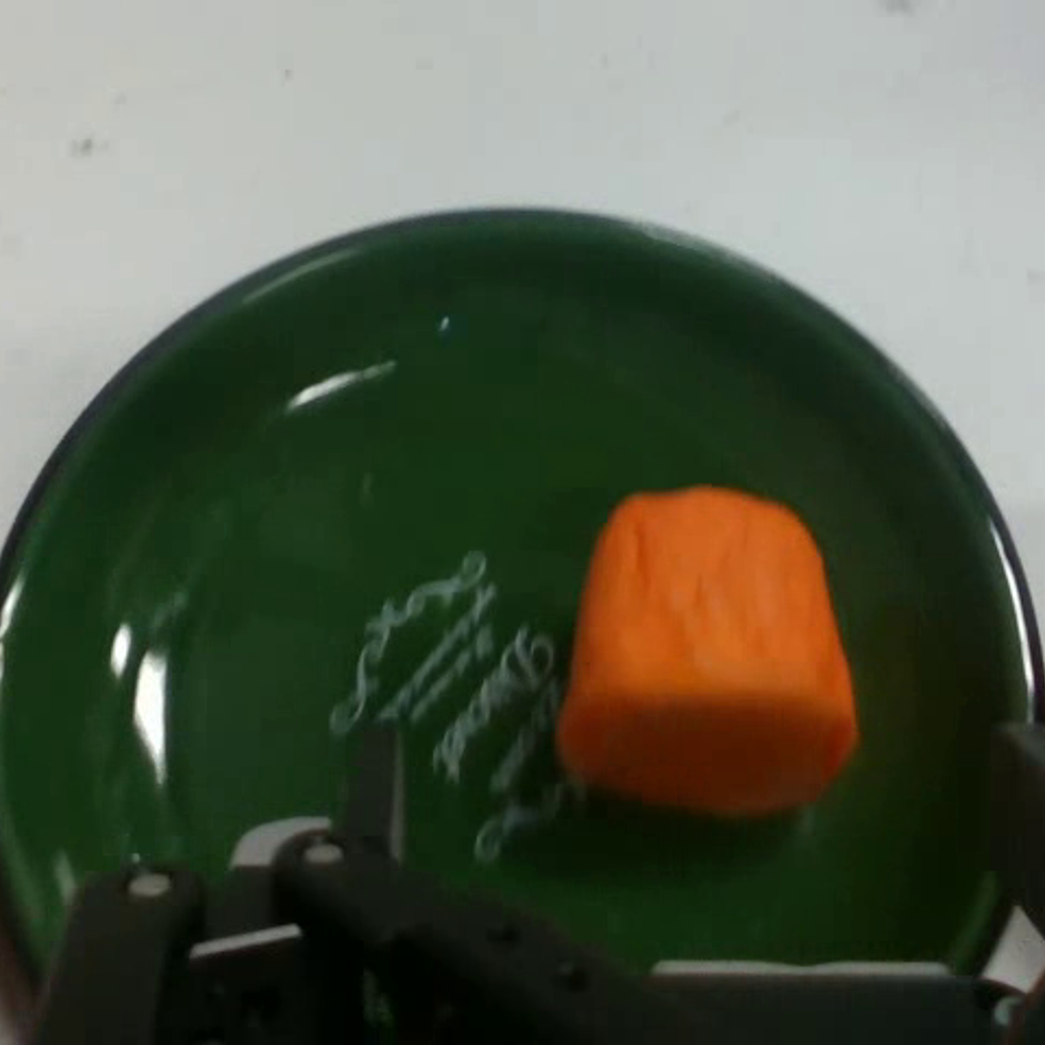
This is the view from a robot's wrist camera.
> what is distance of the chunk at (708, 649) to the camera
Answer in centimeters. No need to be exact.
24 centimeters
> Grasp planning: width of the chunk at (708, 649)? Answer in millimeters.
52 millimeters
